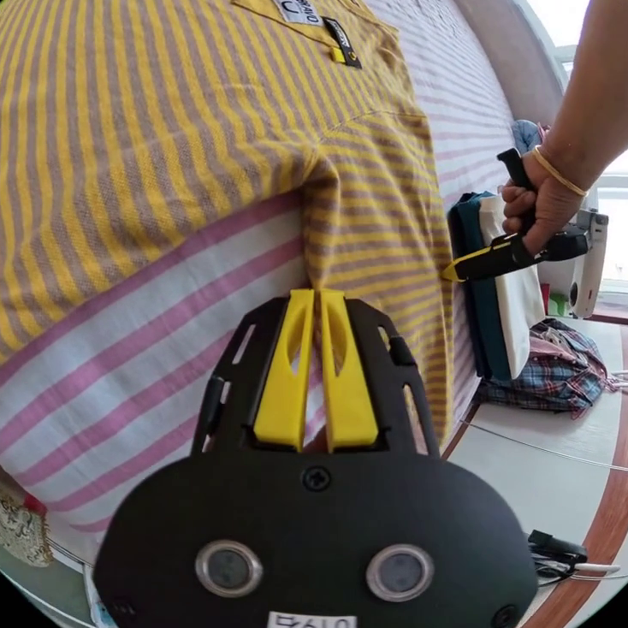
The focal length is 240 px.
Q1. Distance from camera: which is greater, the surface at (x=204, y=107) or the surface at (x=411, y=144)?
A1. The surface at (x=411, y=144)

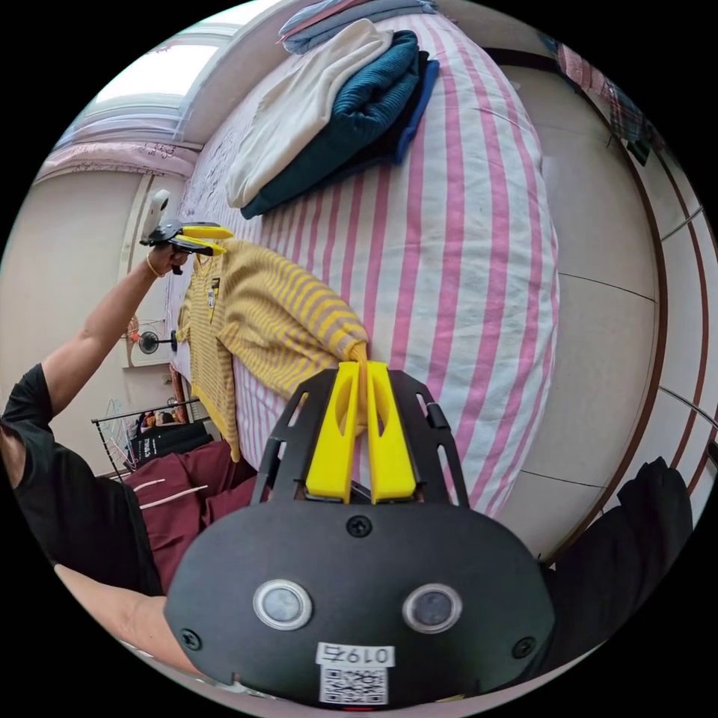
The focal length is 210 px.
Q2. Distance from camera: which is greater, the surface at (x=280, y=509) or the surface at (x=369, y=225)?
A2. The surface at (x=369, y=225)

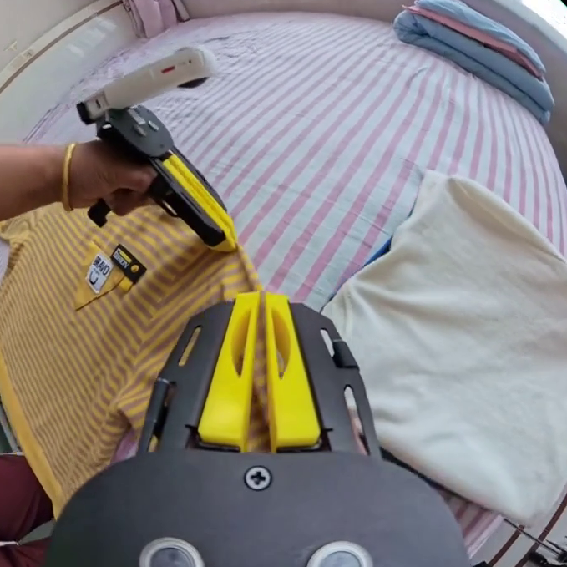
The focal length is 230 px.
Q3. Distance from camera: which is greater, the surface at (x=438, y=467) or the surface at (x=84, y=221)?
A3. The surface at (x=84, y=221)

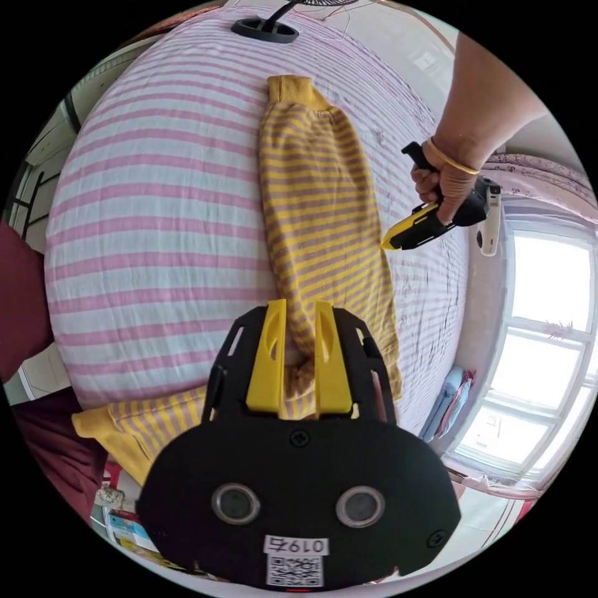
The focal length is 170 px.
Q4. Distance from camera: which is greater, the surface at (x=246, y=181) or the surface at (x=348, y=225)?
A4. The surface at (x=348, y=225)

